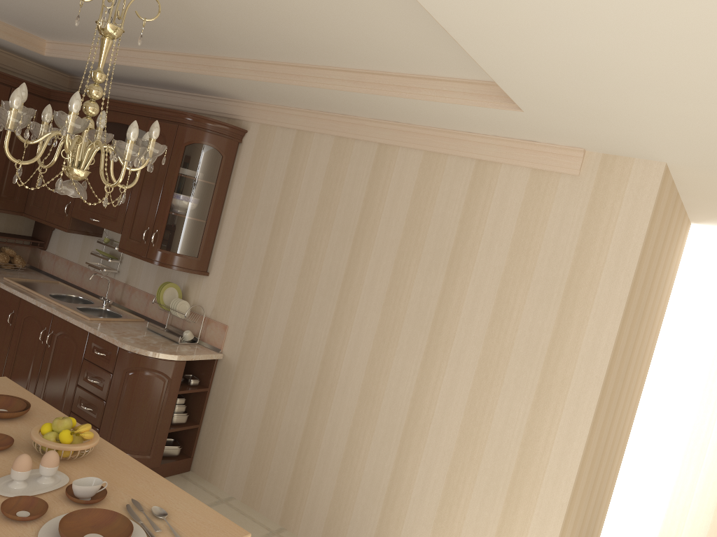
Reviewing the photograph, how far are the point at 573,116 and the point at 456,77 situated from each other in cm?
55

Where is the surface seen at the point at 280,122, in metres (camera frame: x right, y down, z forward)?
(-0.50, -0.95, 4.01)

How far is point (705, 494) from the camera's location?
4.79 meters

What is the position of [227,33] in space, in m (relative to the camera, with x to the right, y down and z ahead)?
(-0.63, -1.13, 2.98)

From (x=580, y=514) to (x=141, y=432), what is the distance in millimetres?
2571

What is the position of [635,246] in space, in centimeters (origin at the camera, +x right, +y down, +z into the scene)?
(128, -10, 287)

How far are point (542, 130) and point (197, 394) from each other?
2761mm

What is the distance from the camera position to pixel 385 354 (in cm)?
349

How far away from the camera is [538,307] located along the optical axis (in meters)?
3.07

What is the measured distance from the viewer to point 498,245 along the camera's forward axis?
3.20m

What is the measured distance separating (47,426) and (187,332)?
190cm

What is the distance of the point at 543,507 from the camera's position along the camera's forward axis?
2976mm

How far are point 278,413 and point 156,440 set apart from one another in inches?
30.0

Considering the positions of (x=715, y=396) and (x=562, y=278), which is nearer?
(x=562, y=278)

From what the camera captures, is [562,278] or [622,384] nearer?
[562,278]

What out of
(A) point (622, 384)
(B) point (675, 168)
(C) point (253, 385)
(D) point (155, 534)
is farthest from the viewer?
(C) point (253, 385)

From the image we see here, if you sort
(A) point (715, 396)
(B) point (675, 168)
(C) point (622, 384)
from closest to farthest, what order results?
1. (B) point (675, 168)
2. (C) point (622, 384)
3. (A) point (715, 396)

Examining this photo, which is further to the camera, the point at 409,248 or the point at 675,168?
the point at 409,248

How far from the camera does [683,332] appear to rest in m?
4.96

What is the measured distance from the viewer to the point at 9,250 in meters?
4.97

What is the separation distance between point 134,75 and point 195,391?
7.26 ft

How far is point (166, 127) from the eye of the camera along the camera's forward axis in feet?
13.6

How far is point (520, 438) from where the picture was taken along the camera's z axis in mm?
3060
